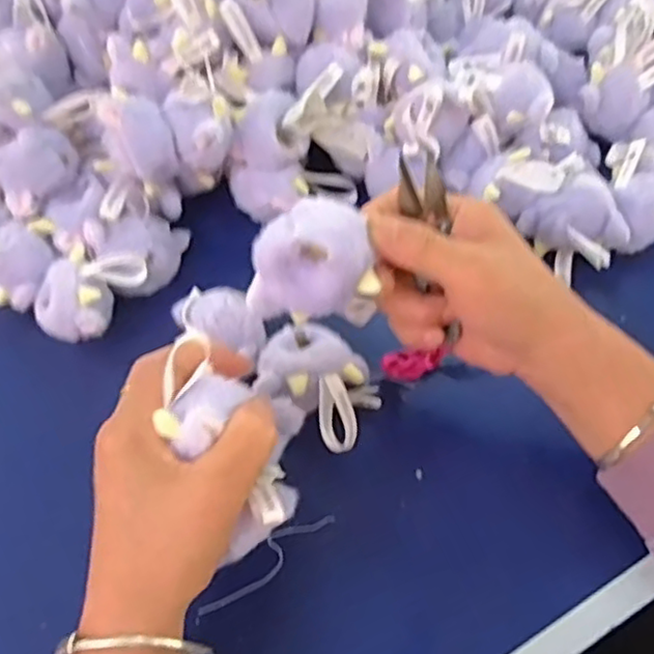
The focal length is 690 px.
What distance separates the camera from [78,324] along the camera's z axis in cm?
45.5

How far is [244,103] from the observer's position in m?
0.51

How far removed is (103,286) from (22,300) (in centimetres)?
6.2

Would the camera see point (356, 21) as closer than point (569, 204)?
No

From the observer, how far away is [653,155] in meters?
0.49

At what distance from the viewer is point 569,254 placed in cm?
47.8

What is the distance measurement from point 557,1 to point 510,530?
0.44 meters

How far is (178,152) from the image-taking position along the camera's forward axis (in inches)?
19.24

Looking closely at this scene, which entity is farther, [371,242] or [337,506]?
[337,506]

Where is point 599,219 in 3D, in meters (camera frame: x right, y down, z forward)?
(0.184, -0.071, 0.468)

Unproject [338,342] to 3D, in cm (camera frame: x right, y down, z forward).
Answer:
(0.8, 1.1, 43.6)

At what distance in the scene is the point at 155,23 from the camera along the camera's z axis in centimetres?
52.3

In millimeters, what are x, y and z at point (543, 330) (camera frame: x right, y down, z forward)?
(109, 2, 344)

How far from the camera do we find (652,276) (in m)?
0.48

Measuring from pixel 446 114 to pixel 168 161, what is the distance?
0.640 ft

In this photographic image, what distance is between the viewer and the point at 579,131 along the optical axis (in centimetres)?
52.1

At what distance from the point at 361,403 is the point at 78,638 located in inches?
8.37

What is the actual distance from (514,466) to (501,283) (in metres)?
0.13

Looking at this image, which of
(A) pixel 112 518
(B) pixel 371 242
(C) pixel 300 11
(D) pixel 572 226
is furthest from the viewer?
(C) pixel 300 11

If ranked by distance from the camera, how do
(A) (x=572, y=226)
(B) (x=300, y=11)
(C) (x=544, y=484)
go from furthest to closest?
(B) (x=300, y=11) > (A) (x=572, y=226) > (C) (x=544, y=484)

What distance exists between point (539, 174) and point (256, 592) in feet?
1.06

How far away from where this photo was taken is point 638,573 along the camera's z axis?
14.02 inches

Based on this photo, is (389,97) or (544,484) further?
(389,97)
